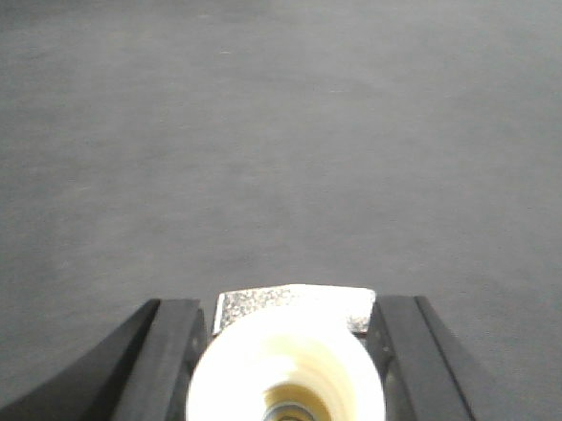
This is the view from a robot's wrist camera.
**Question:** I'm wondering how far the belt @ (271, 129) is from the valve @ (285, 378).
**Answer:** roughly 457 mm

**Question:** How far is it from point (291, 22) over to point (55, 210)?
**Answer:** roughly 469 mm

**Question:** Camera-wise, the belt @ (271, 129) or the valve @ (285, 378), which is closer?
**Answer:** the valve

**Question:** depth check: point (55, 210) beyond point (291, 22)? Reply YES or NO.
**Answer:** NO

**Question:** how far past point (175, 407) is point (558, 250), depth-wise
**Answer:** roughly 360 mm

